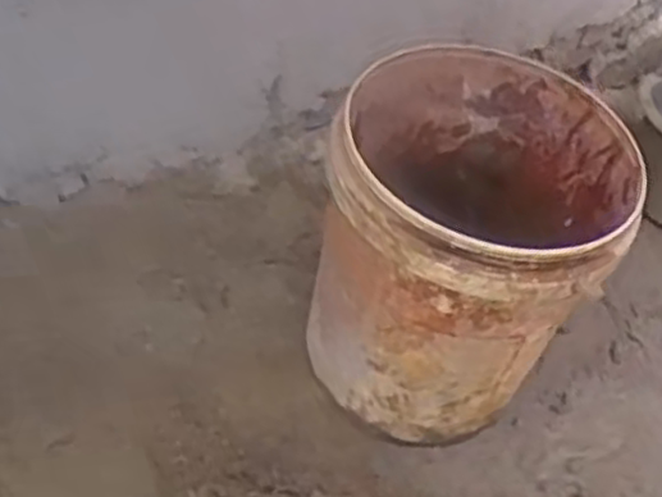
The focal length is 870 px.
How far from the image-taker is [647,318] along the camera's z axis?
1.19m

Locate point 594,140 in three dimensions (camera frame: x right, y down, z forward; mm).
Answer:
(281, -115, 921)

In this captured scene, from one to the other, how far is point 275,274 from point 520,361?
0.38 meters

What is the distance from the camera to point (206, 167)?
112.1 cm

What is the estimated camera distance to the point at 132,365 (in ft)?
3.26

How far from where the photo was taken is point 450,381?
2.970 feet

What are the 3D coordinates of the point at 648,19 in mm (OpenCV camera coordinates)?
(528, -380, 1439)

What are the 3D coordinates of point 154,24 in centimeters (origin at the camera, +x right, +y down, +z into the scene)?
(-19.4, -24.6, 95.8)

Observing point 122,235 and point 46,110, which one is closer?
point 46,110

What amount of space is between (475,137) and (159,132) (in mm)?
381

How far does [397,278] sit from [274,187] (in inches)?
16.06

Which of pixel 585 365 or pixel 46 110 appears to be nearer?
pixel 46 110

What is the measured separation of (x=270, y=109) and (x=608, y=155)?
1.408ft

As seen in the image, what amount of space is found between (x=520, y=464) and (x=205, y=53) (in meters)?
0.61

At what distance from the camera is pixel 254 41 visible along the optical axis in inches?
40.66

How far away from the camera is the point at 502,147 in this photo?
1011 mm

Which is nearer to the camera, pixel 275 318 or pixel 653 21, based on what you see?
pixel 275 318

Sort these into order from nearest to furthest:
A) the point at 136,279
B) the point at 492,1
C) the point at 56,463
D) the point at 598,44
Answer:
the point at 56,463
the point at 136,279
the point at 492,1
the point at 598,44

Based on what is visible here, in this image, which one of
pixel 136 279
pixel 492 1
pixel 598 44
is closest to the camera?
pixel 136 279

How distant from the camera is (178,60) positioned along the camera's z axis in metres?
1.01

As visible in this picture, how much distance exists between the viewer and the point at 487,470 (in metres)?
1.01

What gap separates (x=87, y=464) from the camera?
0.81 m

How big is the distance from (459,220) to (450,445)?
0.880 ft
